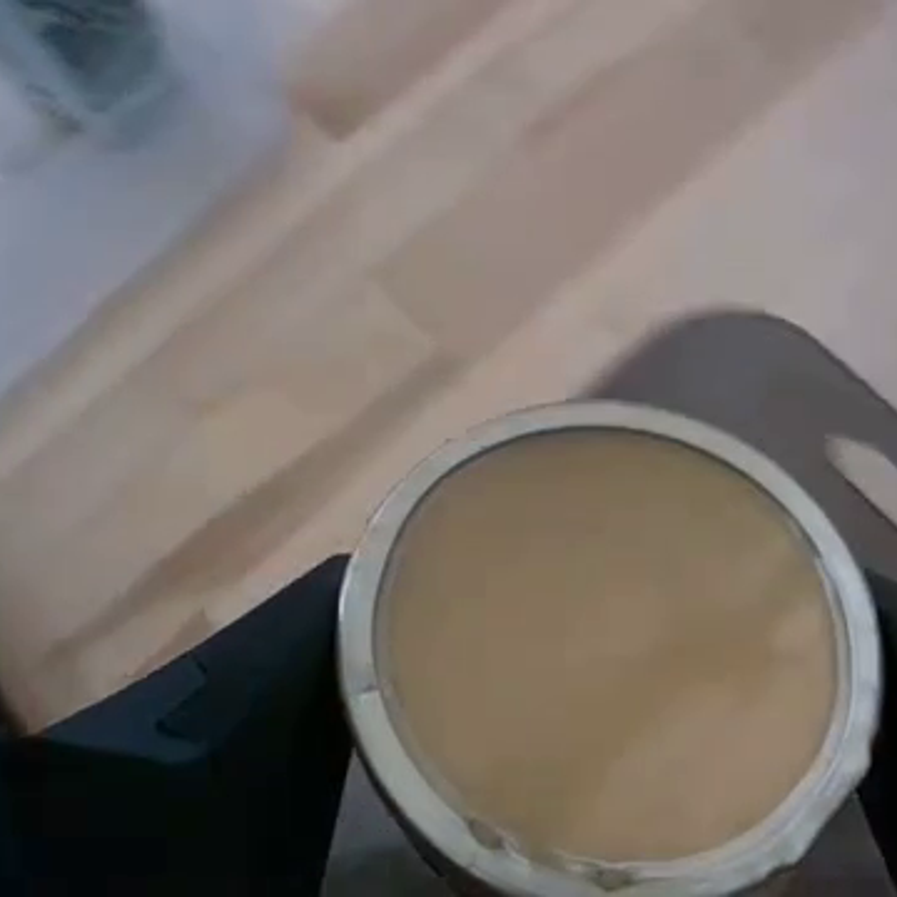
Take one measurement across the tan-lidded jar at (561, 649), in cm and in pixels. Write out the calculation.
True size ≈ 5.6 cm
Endpoints: (340, 649), (878, 649)
Apparent size = 878 − 340 = 538 px
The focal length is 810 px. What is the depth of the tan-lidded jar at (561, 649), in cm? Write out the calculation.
Distance = focal length × true size / apparent size = 810 × 5.6 / 538 = 8.4 cm
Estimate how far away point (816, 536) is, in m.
0.089
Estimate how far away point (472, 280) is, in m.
0.261
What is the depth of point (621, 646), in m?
0.085
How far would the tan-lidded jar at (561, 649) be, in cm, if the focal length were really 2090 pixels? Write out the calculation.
Distance = focal length × true size / apparent size = 2090 × 5.6 / 538 = 21.8 cm
